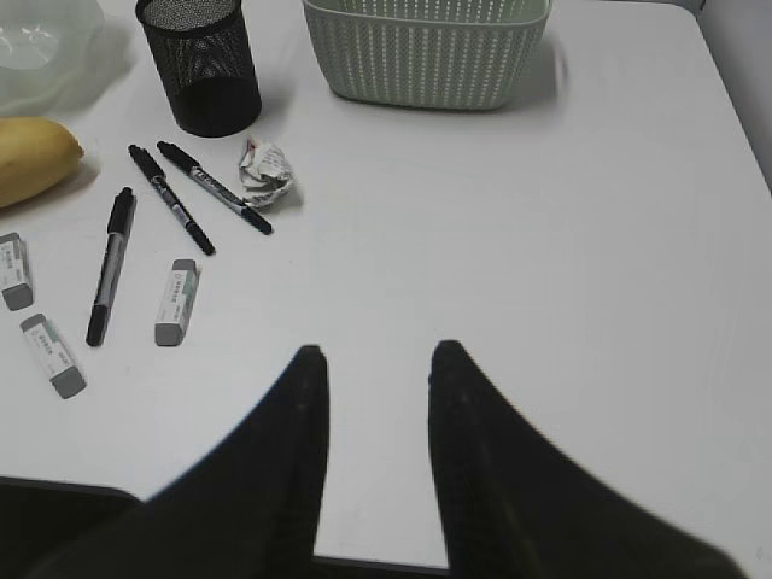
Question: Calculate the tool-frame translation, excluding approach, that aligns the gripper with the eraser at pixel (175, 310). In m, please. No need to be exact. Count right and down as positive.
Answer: -0.13, 0.11

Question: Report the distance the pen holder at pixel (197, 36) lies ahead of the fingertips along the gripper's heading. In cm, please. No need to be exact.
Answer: 37

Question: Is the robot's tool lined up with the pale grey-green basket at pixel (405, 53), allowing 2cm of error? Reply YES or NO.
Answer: NO

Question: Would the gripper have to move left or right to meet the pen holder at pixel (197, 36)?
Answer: left

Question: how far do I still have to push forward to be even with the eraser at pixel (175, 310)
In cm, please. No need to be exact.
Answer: 24

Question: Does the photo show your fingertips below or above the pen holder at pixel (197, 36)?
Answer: below

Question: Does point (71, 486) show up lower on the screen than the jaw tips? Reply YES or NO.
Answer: YES

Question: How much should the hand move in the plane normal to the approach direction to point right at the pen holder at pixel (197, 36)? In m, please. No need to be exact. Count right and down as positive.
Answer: -0.13, -0.05

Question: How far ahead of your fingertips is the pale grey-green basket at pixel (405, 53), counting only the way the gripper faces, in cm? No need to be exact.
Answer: 39

